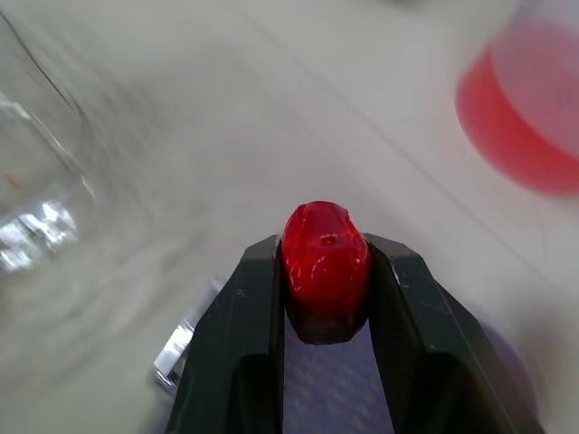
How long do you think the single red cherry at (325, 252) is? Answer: ~1.3 in
